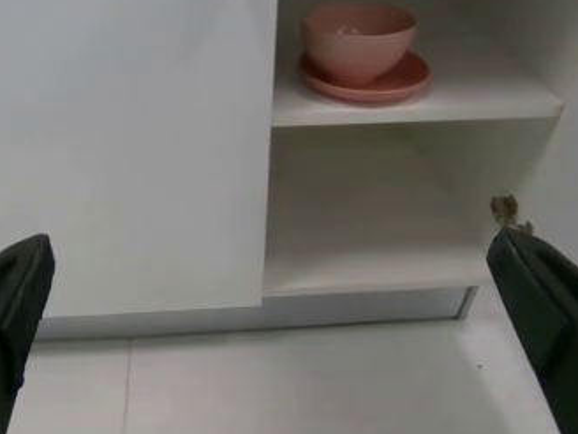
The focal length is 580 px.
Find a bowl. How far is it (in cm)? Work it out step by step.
Location: (360, 55)
Opposite edges: (303, 44), (409, 44)
Size in pixels = 409 - 303 = 106 px
True size ≈ 12.7 cm
Depth = focal length · true size / size in pixels = 580 · 12.7 / 106 = 69.5 cm
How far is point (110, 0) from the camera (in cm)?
57.6
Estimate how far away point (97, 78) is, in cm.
62.5
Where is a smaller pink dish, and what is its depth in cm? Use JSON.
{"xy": [402, 82], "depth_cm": 72.8}
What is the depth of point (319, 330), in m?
0.951
